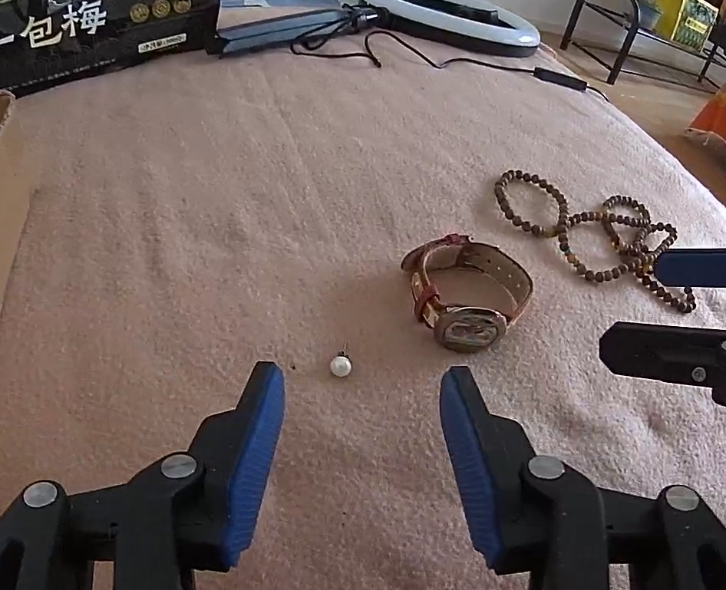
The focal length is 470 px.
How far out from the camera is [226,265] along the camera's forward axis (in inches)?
8.68

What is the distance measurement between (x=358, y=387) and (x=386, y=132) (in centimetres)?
20.7

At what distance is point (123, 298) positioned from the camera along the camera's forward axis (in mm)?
196

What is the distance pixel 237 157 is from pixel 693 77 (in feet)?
10.173

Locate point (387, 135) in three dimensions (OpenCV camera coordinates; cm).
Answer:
(1.8, -11.4, 32.4)

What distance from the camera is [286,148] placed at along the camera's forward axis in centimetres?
29.1

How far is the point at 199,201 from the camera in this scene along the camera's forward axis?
0.806 feet

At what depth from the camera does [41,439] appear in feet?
0.481

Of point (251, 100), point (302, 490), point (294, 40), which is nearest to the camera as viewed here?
point (302, 490)

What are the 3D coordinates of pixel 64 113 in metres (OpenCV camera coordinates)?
(-0.223, -0.131, 0.283)

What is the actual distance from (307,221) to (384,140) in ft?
0.346

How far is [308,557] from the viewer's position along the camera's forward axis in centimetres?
14.5

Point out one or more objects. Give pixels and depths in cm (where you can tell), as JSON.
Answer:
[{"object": "pearl earring", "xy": [341, 366], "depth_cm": 19.4}, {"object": "brown-strap watch", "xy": [464, 303]}, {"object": "ring light", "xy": [449, 19]}]

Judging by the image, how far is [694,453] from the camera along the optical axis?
0.194 metres

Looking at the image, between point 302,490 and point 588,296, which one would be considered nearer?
point 302,490

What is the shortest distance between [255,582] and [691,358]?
15.7 cm

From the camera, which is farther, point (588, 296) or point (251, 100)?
point (251, 100)

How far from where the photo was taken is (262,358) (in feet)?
0.630
